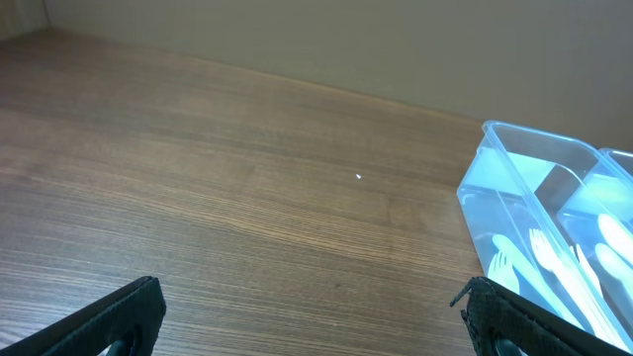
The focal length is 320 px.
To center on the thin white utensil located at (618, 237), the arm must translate right.
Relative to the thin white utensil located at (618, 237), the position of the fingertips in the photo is lower.
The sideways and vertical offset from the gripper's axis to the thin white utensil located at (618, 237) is 0.303 m to the right and 0.120 m down.
